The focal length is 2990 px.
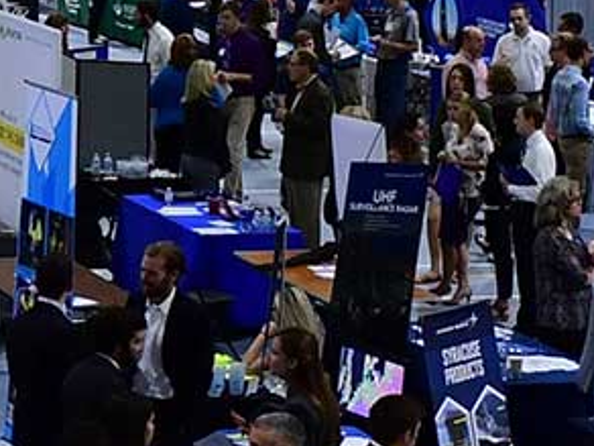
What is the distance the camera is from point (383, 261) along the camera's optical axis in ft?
48.4

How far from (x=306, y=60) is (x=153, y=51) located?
18.6 ft

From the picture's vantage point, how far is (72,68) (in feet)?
64.9

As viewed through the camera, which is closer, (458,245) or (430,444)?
(430,444)

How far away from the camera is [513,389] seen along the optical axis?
13.6 m

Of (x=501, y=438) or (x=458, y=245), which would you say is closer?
(x=501, y=438)

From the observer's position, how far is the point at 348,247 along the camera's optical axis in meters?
14.9

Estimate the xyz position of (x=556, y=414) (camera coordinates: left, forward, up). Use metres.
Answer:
(-1.16, 13.67, -0.86)

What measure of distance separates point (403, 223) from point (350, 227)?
0.26m

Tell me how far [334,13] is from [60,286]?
1323 cm

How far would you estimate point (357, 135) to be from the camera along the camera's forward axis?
59.8ft

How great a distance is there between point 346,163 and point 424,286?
1.03m

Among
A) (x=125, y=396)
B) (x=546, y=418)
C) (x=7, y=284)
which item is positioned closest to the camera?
(x=125, y=396)

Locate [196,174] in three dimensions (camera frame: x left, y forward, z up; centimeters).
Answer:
(66, 1989, 32)

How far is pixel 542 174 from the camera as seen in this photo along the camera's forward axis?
18624mm

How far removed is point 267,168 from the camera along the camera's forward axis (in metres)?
24.8

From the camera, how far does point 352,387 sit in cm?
1299

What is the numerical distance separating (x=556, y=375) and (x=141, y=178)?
5.77 meters

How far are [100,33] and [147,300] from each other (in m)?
17.2

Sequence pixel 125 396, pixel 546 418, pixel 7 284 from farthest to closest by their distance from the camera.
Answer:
pixel 7 284 → pixel 546 418 → pixel 125 396

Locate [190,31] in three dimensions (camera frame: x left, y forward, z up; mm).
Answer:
(925, 26067, 1663)

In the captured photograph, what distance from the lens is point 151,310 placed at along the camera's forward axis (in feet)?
42.7
